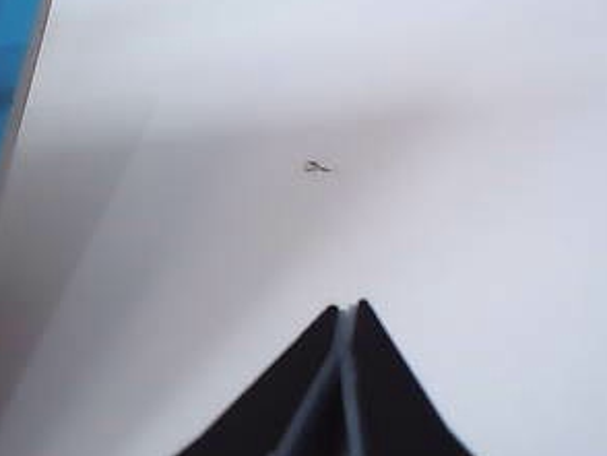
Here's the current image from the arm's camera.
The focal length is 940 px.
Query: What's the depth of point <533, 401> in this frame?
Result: 20.6 centimeters
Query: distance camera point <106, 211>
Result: 29.0 centimeters
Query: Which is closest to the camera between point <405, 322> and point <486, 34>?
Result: point <405, 322>
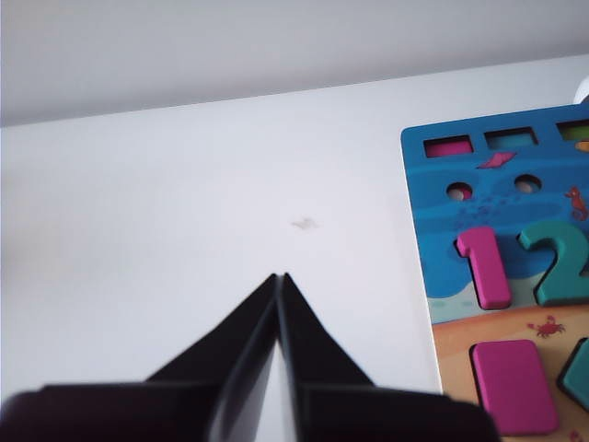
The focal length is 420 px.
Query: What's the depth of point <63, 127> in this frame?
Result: 57.9 centimeters
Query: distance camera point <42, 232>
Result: 36.8 centimeters
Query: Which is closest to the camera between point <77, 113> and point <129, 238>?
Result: point <129, 238>
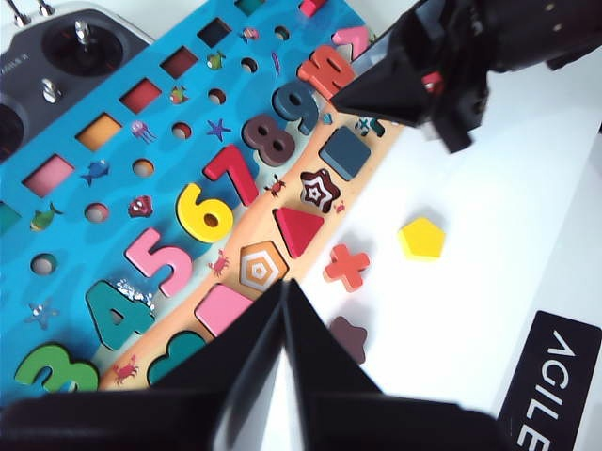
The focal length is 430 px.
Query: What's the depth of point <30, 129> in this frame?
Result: 31.0 centimeters
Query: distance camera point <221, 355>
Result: 7.6 centimeters
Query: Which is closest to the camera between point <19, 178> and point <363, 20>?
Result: point <19, 178>
